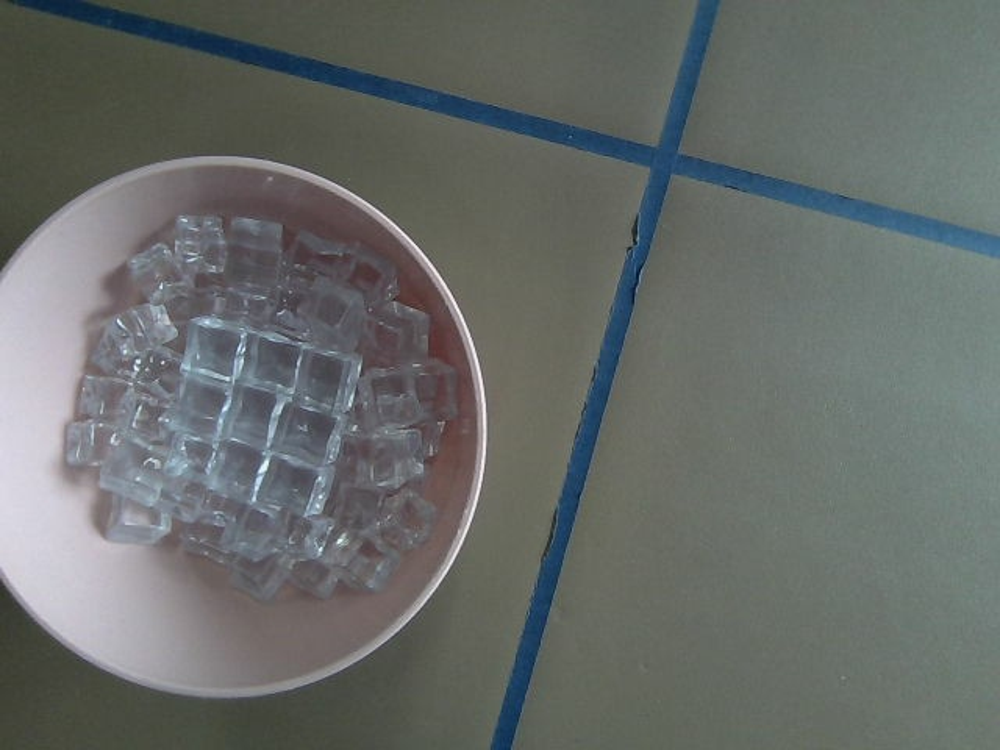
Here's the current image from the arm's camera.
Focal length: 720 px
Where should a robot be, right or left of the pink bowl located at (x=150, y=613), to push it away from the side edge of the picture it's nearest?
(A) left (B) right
(A)
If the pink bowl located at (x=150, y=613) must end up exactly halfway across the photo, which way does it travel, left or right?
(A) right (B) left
(A)
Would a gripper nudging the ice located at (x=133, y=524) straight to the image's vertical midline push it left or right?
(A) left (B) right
(B)
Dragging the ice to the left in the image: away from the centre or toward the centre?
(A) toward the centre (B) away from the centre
(B)
